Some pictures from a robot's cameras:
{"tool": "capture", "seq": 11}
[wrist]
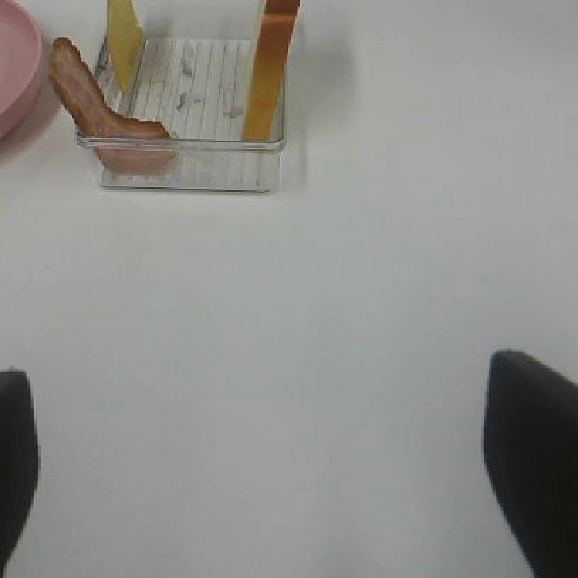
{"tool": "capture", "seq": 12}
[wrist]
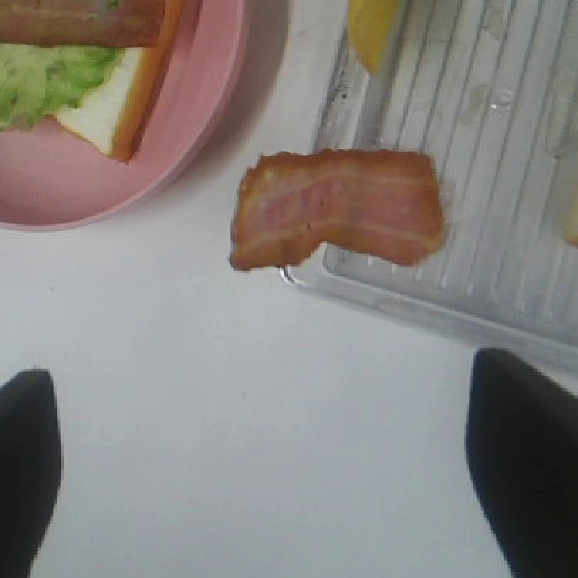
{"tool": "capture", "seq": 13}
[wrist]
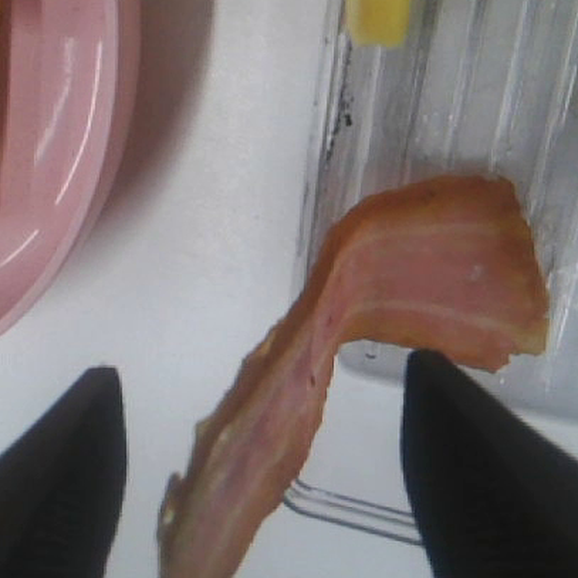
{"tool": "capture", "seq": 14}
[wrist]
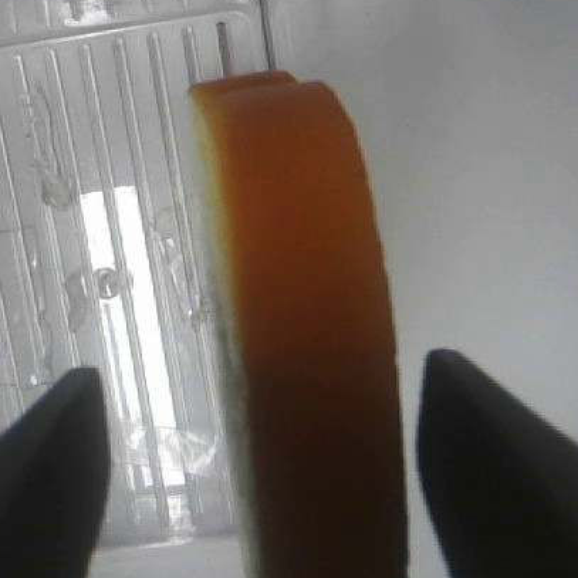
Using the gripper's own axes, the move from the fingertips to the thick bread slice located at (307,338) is 0.6 cm to the right, 2.8 cm up and 2.5 cm back.
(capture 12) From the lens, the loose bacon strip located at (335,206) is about 30.9 cm away.
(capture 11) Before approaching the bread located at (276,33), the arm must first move 2.3 cm to the right and 2.8 cm up.
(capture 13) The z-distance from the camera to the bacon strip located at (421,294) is 17.3 cm.
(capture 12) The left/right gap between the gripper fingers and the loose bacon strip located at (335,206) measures 4.1 cm to the right.
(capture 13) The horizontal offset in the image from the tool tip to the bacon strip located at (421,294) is 4.2 cm to the right.
